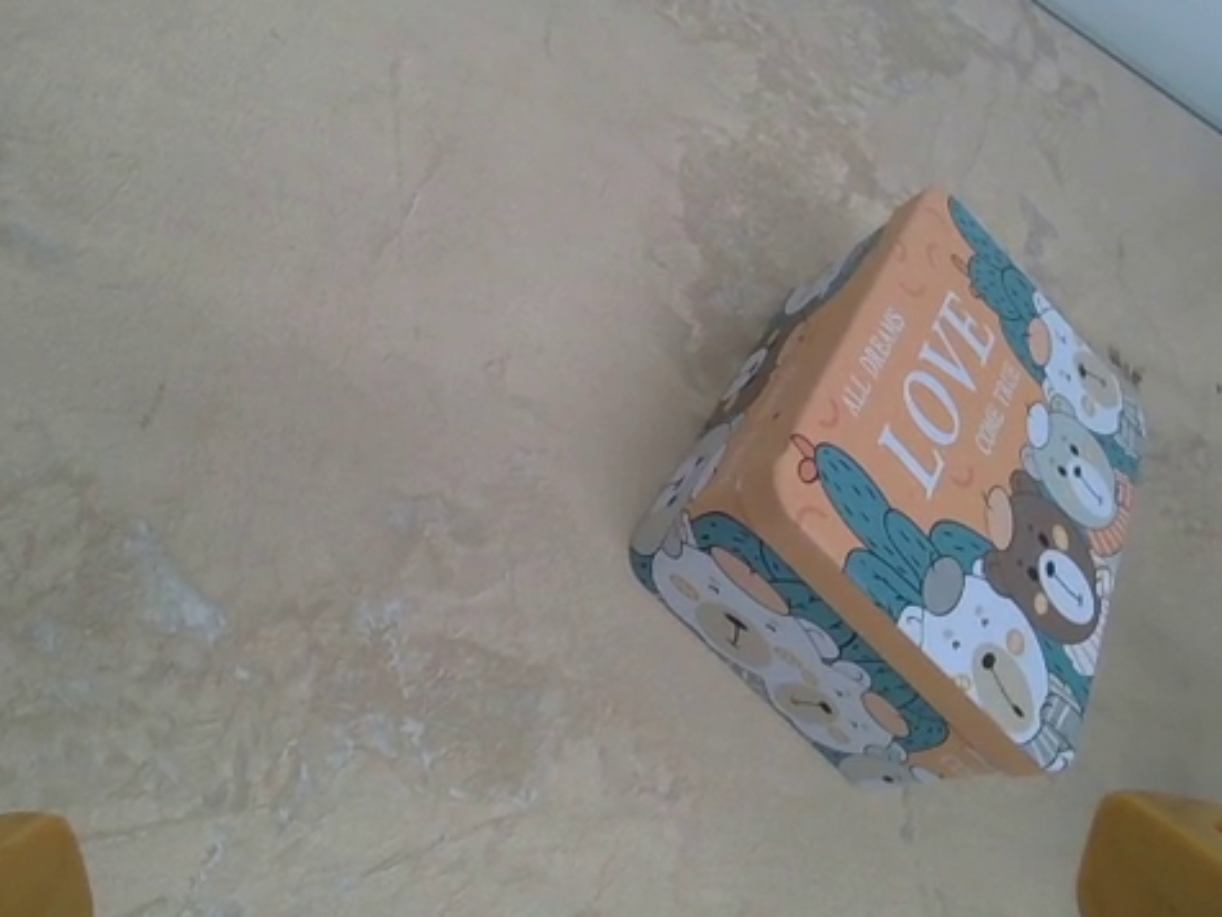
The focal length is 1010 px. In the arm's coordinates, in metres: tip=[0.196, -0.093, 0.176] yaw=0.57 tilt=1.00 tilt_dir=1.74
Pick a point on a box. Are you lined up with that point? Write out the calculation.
Box: pixel (886, 532)
Where the gripper would land if lowered straight down: (193, 909)
Error right in the picture ≈ 0.158 m
Error up in the picture ≈ 0.100 m
Picture right, in the arm's axes = (cos(yaw), sin(yaw)) = (cos(0.57), sin(0.57)) = (0.842, 0.540)
Picture up, in the arm's axes = (-sin(yaw), cos(yaw)) = (-0.540, 0.842)
Move = error right · picture right + error up · picture up = 0.158 · (0.842, 0.540) + 0.100 · (-0.540, 0.842) = (0.079, 0.170) m
Target = tip + move = (0.196, -0.093) + (0.079, 0.170) = (0.275, 0.077) m
Length of the move = √(0.079² + 0.170²) = 0.187 m
Lined up (within 0.02 m)? 0.187 ≥ 0.02, so no
